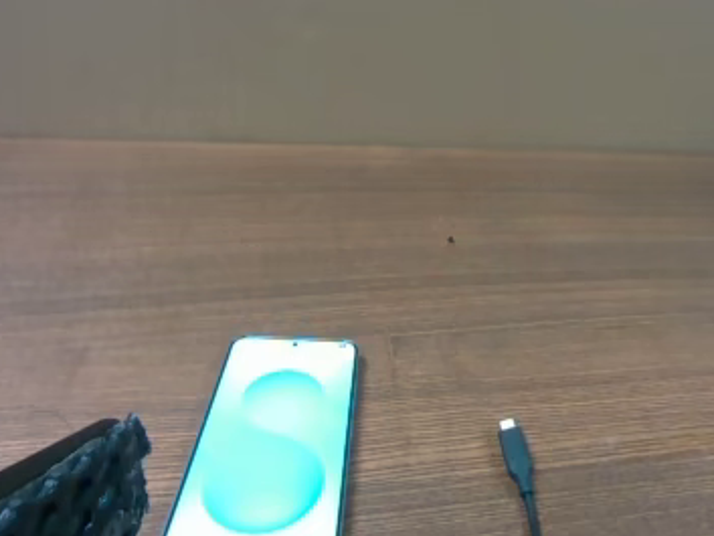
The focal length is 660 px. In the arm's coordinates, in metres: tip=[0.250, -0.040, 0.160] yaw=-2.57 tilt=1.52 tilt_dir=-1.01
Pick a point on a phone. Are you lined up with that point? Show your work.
Phone: at (255, 522)
Going straight down, the gripper lands: below the picture
Gap right in the picture ≈ -0.061 m
Gap up in the picture ≈ 0.106 m
Picture right, in the arm's axes = (cos(yaw), sin(yaw)) = (cos(-2.57), sin(-2.57)) = (-0.841, -0.541)
Picture up, in the arm's axes = (-sin(yaw), cos(yaw)) = (0.541, -0.841)
Move = gap right × picture right + gap up × picture up = -0.061 × (-0.841, -0.541) + 0.106 × (0.541, -0.841) = (0.109, -0.056) m
Target = tip + move = (0.250, -0.040) + (0.109, -0.056) = (0.359, -0.096) m
Distance to move = √(0.109² + (-0.056)²) = 0.123 m
Lined up (within 0.02 m)? 0.123 ≥ 0.02, so no
